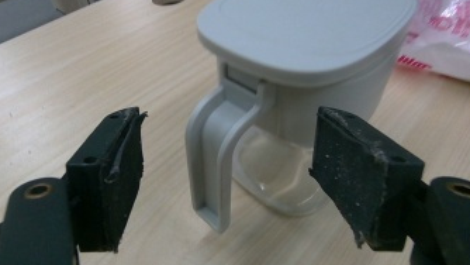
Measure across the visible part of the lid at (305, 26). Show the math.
True span ≈ 8.0 cm
Endpoints: (199, 26), (405, 26)
Span in the image = 405 - 199 = 206 px
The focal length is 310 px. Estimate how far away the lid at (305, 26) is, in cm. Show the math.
Depth = focal length * true span / span in the image = 310 * 8.0 / 206 = 12.0 cm
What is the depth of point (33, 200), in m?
0.063
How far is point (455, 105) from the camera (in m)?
0.232
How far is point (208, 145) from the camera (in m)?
0.125
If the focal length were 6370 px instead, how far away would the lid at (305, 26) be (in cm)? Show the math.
Depth = focal length * true span / span in the image = 6370 * 8.0 / 206 = 247.4 cm
